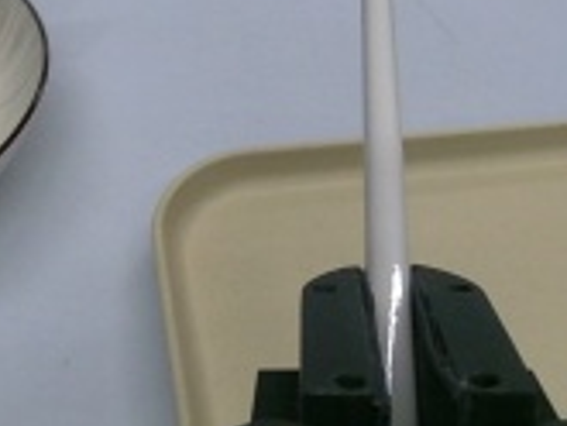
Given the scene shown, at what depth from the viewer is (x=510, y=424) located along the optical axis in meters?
0.074

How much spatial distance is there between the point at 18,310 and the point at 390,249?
13.9cm

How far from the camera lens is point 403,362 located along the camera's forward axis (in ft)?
0.302

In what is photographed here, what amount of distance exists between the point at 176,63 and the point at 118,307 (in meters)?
0.121

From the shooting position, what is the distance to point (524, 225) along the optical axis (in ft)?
0.810

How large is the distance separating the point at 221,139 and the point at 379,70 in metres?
0.125

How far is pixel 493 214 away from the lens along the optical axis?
0.250 meters

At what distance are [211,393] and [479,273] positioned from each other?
0.093 m

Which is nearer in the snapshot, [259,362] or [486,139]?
[259,362]

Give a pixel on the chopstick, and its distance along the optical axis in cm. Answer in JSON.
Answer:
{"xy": [379, 221], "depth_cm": 11.5}

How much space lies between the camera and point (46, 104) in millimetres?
277

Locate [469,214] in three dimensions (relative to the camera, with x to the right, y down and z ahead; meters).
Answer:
(0.062, 0.001, 0.249)

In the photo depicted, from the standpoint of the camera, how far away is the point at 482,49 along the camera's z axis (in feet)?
1.062

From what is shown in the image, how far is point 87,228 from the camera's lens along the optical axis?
23.6 cm

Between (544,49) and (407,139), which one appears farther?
(544,49)

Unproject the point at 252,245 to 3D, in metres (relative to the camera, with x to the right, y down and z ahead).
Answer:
(-0.009, 0.011, 0.232)

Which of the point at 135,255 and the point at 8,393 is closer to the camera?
the point at 8,393

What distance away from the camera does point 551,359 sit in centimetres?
20.9
